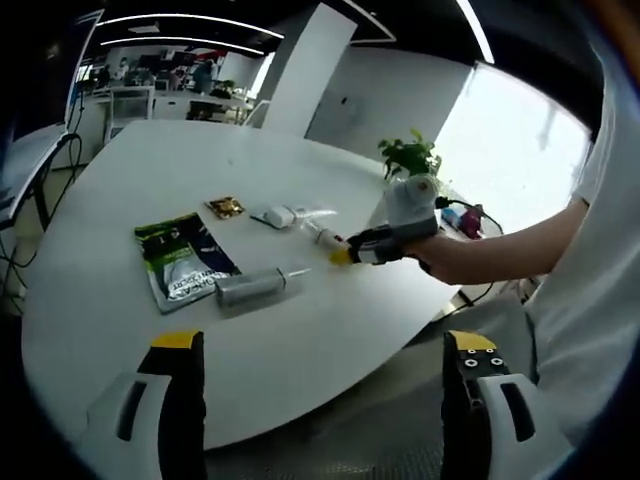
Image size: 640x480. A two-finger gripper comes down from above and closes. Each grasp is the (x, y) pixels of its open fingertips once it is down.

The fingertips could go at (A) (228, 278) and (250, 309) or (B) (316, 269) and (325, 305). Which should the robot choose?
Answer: A

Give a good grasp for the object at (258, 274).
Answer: [[236, 316], [261, 269]]

